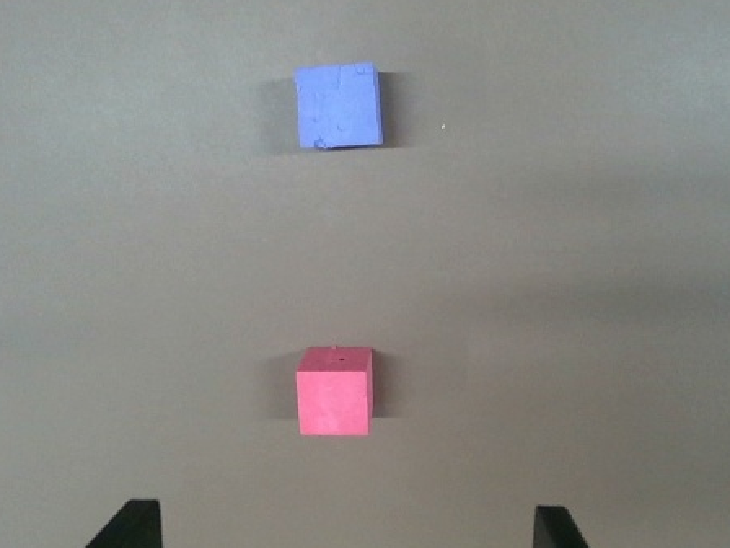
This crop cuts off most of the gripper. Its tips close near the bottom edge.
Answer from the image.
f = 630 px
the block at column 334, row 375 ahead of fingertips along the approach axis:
0.365 m.
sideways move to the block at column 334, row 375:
0.035 m left.
